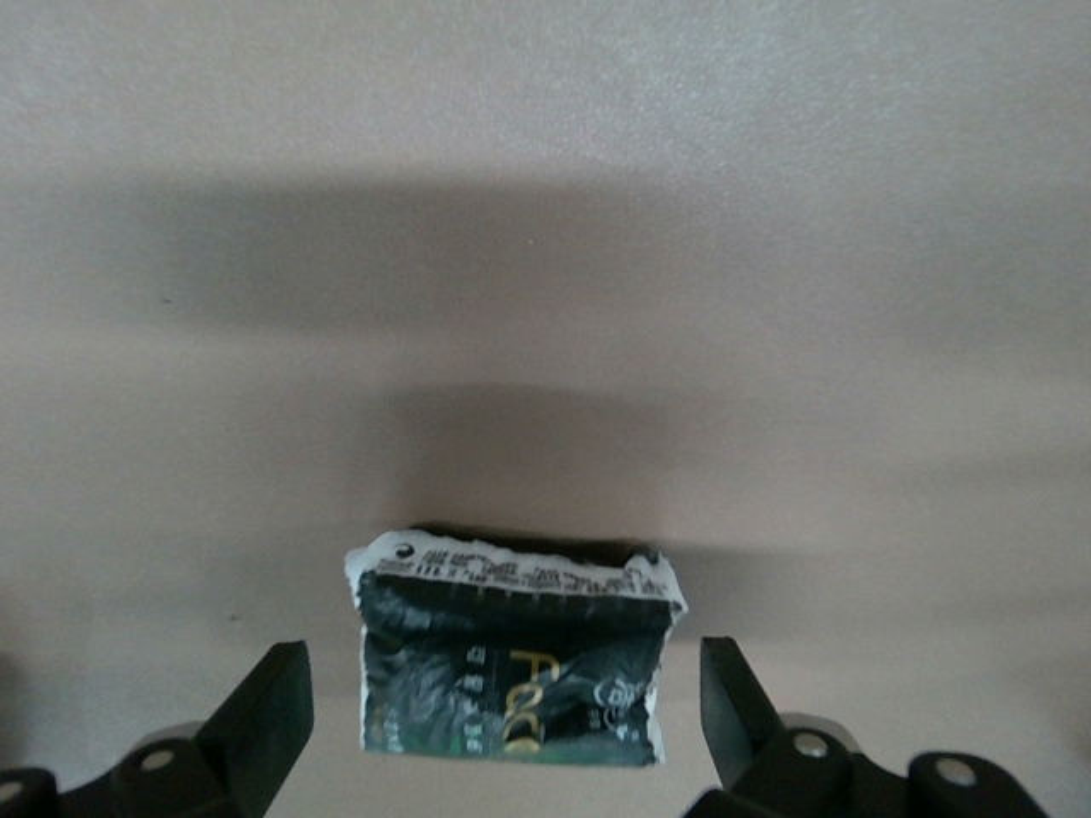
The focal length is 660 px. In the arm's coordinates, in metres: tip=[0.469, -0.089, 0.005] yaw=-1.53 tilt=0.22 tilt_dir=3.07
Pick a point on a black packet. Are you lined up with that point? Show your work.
Black packet: at (512, 648)
Where the gripper would land: (506, 651)
Error right in the image ~ 0.004 m
Error up in the image ~ 0.014 m
Image right, in the arm's axes = (cos(yaw), sin(yaw)) = (cos(-1.53), sin(-1.53)) = (0.041, -0.999)
Image up, in the arm's axes = (-sin(yaw), cos(yaw)) = (0.999, 0.041)
Move = error right * image right + error up * image up = 0.004 * (0.041, -0.999) + 0.014 * (0.999, 0.041) = (0.014, -0.003) m
Goal = tip + move = (0.469, -0.089) + (0.014, -0.003) = (0.483, -0.092) m
Distance to move = sqrt(0.014**2 + (-0.003)**2) = 0.014 m
Lined up (within 0.02 m)? 0.014 < 0.02, so yes
